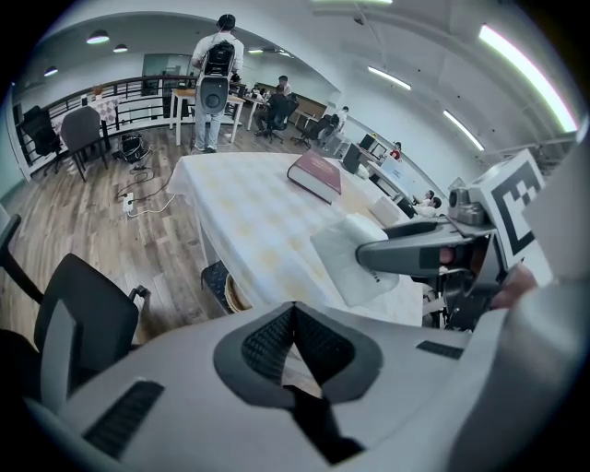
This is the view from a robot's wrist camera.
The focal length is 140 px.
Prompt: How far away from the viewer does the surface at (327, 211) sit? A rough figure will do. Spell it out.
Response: Forty-one centimetres.

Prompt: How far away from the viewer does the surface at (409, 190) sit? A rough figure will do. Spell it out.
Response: One hundred eighty centimetres.

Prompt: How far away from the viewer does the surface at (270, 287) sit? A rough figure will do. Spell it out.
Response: Twenty centimetres.

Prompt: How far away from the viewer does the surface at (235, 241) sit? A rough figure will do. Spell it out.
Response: Twenty-three centimetres.

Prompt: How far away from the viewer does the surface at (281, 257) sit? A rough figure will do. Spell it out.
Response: Twenty-four centimetres.

